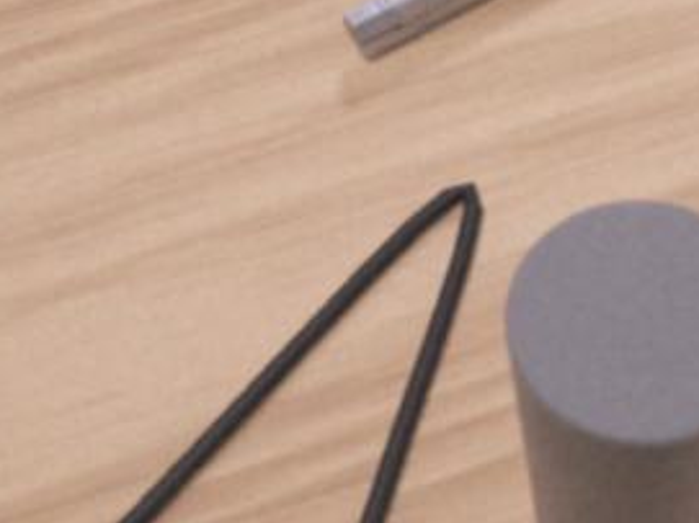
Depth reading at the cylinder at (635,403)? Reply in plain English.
It's 11.7 cm away.
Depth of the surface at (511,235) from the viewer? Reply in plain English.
Somewhere near 23.2 cm.
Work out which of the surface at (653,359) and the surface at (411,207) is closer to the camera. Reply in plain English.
The surface at (653,359) is closer to the camera.
